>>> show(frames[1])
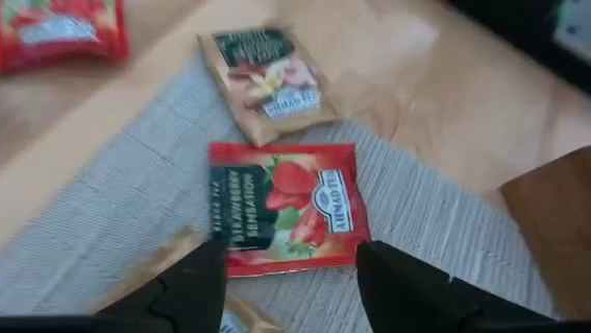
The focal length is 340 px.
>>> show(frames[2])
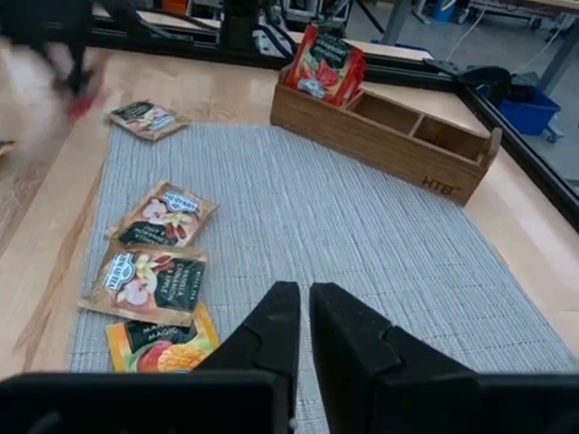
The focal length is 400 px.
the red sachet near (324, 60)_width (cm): 8.0
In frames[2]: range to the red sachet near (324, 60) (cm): 44.1
